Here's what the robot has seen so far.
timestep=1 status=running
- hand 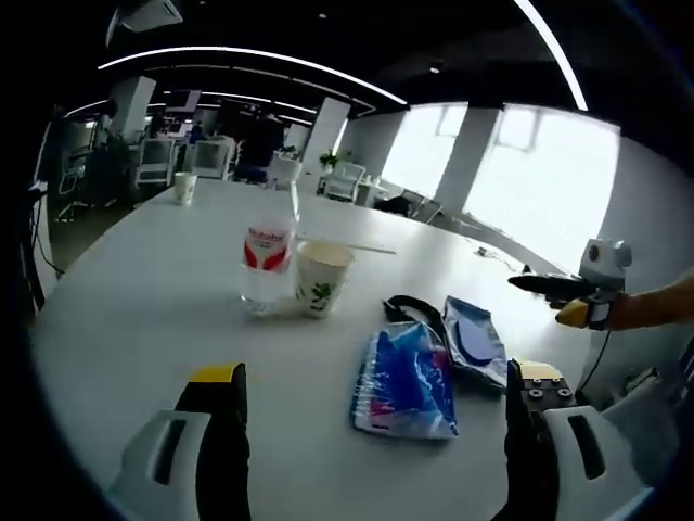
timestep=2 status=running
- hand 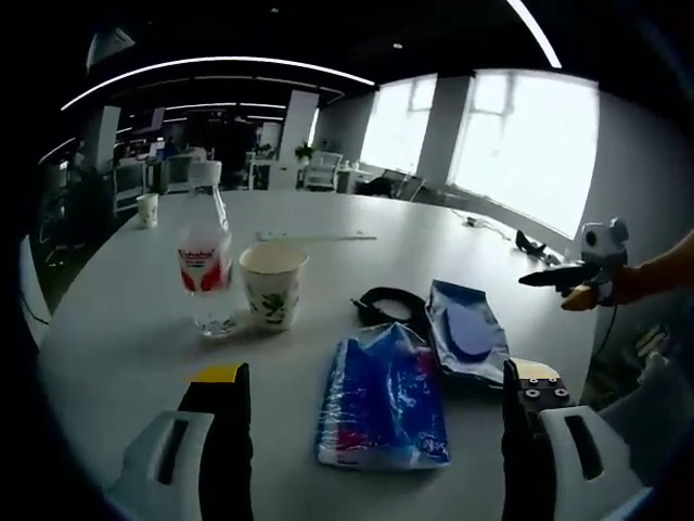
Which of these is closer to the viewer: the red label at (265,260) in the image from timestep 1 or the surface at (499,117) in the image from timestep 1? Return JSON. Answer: {"value": "red label at (265,260) in the image from timestep 1"}
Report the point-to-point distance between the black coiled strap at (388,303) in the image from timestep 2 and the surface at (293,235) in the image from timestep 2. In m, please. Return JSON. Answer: {"value_m": 0.285}
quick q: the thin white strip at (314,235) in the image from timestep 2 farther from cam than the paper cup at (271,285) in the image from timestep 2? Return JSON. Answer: {"value": true}
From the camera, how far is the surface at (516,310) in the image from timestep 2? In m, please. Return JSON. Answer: {"value_m": 0.390}
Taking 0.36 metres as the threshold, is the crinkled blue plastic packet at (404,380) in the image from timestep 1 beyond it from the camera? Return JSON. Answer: {"value": false}
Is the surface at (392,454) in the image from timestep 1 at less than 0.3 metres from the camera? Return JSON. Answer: {"value": true}
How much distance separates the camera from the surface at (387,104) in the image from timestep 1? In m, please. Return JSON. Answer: {"value_m": 4.294}
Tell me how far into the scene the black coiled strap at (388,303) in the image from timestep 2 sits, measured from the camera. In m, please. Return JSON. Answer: {"value_m": 0.339}
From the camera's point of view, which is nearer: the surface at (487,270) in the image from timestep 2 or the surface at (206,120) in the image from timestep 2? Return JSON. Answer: {"value": "surface at (487,270) in the image from timestep 2"}
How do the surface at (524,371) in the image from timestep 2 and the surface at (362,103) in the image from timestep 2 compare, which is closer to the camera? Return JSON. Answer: {"value": "surface at (524,371) in the image from timestep 2"}
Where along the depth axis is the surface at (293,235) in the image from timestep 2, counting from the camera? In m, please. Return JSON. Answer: {"value_m": 0.499}
